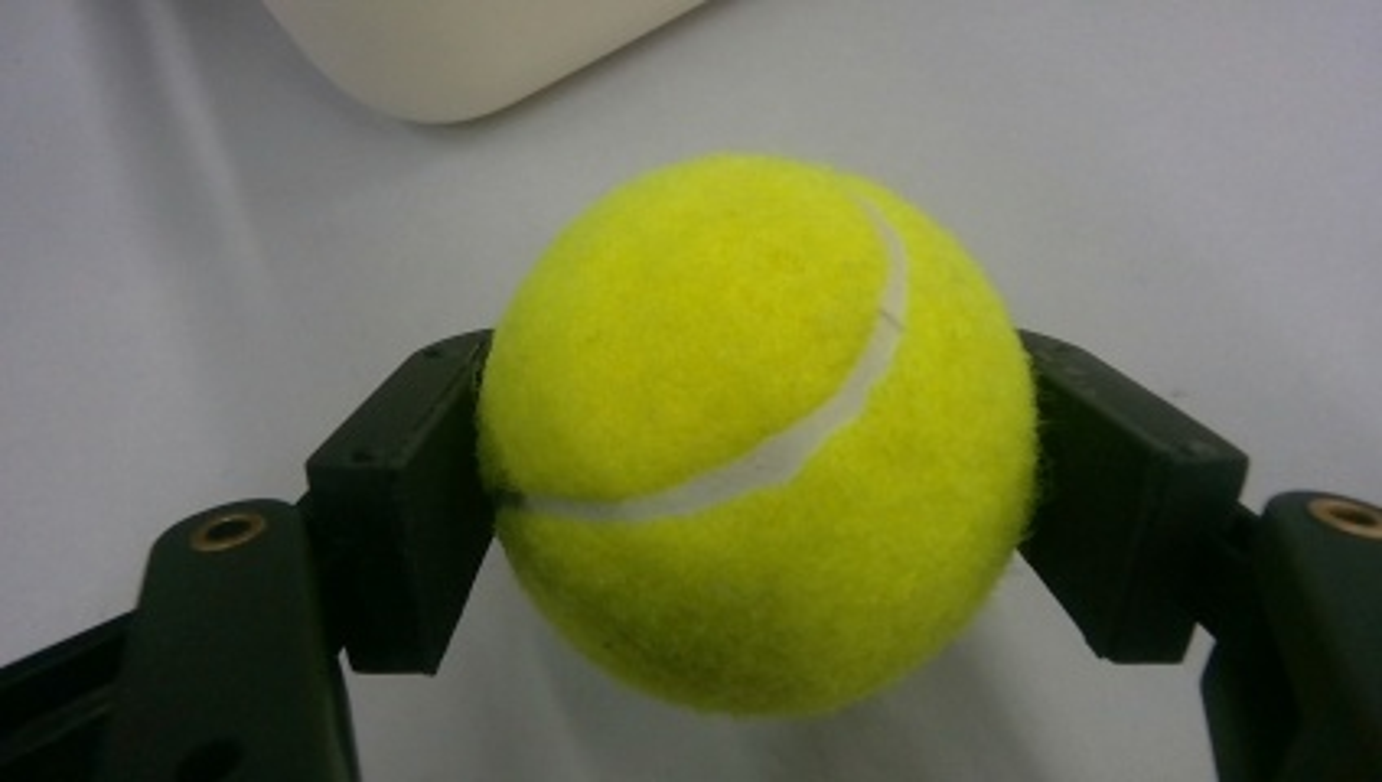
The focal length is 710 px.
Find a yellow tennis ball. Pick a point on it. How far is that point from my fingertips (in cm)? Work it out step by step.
Where the fingertips would meet: at (745, 445), depth: about 11.2 cm
Yellow tennis ball: at (761, 412), depth: about 6.6 cm
Ahead = object depth - fingertip depth = 6.6 - 11.2 = -4.6 cm
Right of the fingertips: about -0.2 cm
Down from the fingertips: about -0.6 cm
Total distance = sqrt(ahead^2 + right^2 + down^2) = sqrt((-4.6)^2 + (-0.2)^2 + (-0.6)^2) = 4.6 cm
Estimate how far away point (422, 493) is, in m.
0.074
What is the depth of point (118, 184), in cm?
17.2
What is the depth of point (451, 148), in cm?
16.6
